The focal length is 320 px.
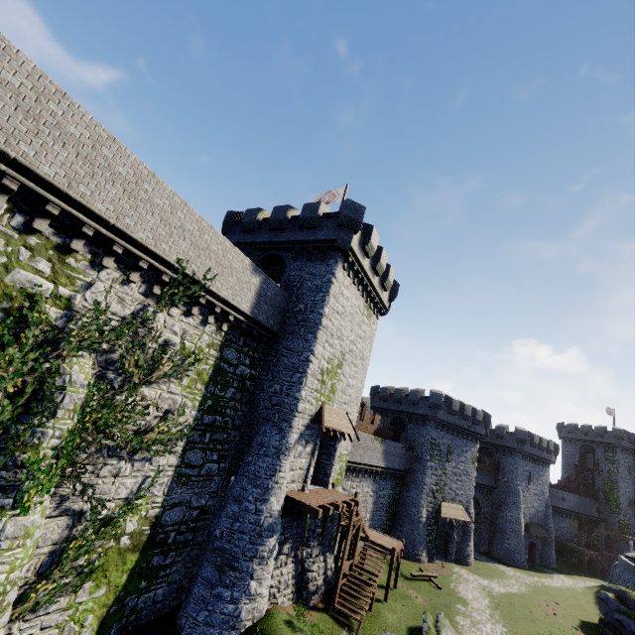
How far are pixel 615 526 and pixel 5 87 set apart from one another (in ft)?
279

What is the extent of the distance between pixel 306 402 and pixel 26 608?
12.1 meters

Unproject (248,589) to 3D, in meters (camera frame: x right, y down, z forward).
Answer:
(-3.01, 11.88, 13.85)

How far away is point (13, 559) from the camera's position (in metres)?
8.45

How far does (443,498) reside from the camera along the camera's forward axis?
35.7 metres

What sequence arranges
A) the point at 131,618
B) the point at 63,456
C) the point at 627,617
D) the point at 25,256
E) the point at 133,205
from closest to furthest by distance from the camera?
the point at 25,256 → the point at 63,456 → the point at 133,205 → the point at 131,618 → the point at 627,617

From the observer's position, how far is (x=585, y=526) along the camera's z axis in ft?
177

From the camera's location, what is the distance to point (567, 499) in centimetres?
5250

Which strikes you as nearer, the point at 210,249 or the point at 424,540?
the point at 210,249

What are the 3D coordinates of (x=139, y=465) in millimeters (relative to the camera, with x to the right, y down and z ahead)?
(-7007, 5836, 12492)

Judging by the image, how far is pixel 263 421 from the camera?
17.2m

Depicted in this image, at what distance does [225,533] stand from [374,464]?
1913cm

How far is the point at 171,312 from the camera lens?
43.1 ft

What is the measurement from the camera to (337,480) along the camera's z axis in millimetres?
22484

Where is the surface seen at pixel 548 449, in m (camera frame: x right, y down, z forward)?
(35.35, 20.30, 48.66)

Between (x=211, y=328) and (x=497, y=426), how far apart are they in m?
49.3

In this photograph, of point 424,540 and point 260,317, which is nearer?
point 260,317

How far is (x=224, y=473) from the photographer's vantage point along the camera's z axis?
1672 centimetres

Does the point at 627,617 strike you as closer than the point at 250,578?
No

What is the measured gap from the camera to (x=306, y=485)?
708 inches

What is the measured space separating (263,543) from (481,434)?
35.0 meters

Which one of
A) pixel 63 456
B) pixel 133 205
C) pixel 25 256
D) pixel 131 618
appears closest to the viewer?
pixel 25 256

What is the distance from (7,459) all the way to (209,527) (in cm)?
987
